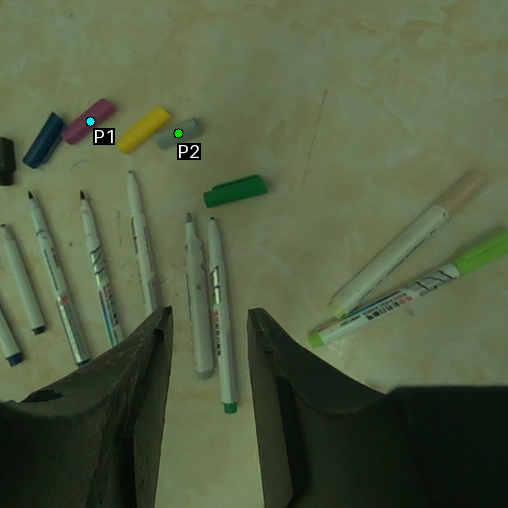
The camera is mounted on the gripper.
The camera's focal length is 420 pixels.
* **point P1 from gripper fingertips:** 0.20m.
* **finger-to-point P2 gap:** 0.17m.
